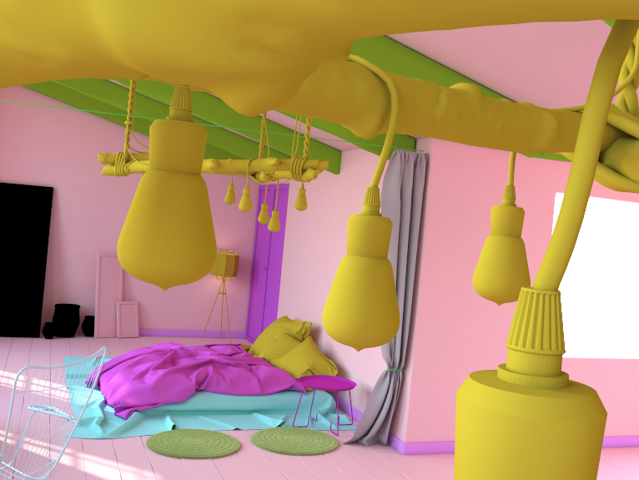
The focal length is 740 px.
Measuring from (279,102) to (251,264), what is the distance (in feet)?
39.7

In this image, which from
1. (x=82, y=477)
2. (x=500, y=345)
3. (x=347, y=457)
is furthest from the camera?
(x=500, y=345)

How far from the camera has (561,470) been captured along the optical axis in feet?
0.88

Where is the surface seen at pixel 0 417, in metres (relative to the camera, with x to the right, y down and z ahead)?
(-2.92, 1.63, 6.96)

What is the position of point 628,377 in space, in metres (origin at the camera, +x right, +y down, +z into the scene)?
(3.24, 1.45, 7.64)

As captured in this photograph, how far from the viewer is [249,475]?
595 centimetres

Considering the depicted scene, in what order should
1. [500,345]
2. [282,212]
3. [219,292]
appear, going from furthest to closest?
[219,292] → [282,212] → [500,345]

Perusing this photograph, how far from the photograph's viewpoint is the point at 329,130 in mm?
6735

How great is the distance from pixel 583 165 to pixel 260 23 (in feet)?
0.50

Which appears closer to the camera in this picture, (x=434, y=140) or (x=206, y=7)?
(x=206, y=7)

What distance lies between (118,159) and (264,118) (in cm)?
135

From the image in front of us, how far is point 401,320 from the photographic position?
22.2 feet

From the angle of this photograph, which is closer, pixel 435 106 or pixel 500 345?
pixel 435 106

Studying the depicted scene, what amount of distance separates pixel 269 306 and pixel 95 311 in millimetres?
2626

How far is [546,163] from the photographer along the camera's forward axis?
715 centimetres

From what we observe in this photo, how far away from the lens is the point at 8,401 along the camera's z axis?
7.54 m

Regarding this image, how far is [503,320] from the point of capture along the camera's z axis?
23.2 ft

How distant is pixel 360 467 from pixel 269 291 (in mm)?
5304

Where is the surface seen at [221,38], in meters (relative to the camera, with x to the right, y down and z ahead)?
(-0.04, -0.09, 0.34)

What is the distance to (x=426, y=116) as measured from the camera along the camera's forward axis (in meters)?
1.01

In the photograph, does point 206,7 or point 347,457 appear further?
point 347,457

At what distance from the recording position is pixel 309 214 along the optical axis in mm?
9846

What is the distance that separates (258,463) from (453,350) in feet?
6.77
